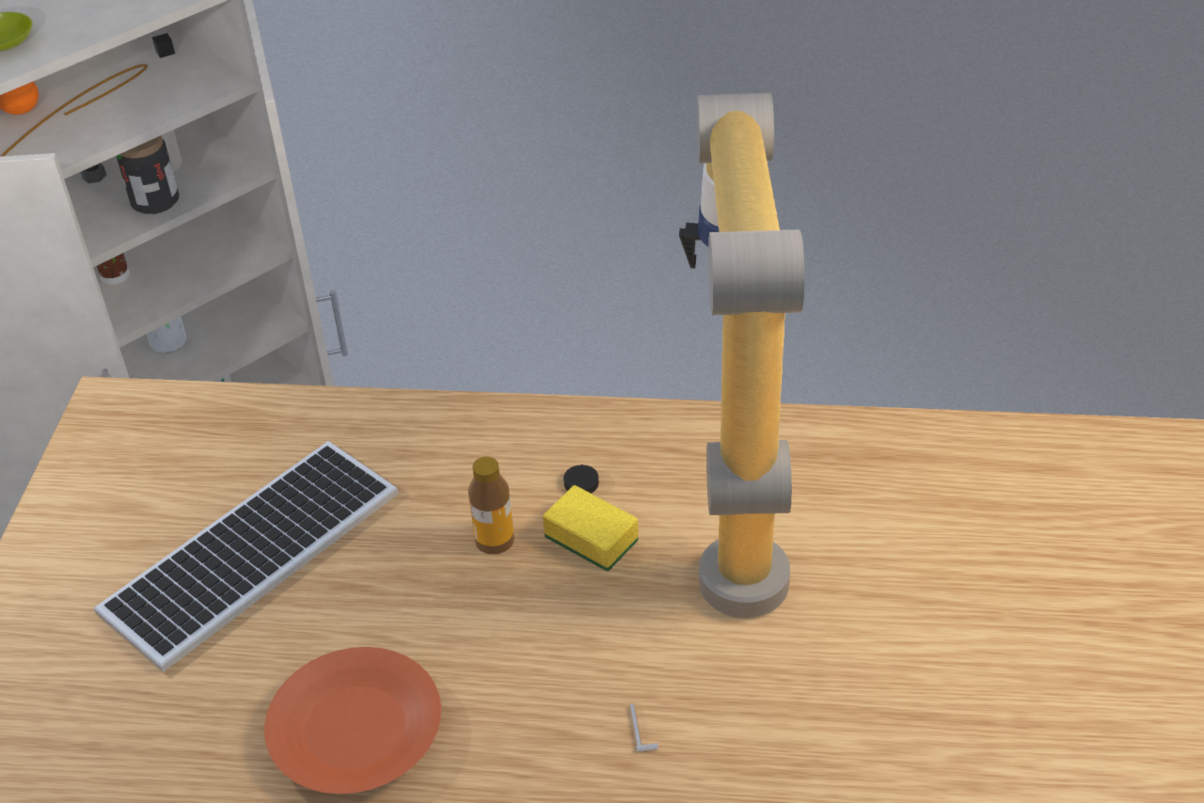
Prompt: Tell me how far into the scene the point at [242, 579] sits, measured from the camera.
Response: ~183 centimetres.

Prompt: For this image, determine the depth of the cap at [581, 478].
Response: ~193 centimetres.

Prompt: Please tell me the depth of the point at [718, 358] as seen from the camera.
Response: ~332 centimetres.

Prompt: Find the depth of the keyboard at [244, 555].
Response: ~185 centimetres.

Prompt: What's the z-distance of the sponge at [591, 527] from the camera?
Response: ~183 centimetres.

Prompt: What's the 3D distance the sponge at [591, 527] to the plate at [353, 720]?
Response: ~35 centimetres.

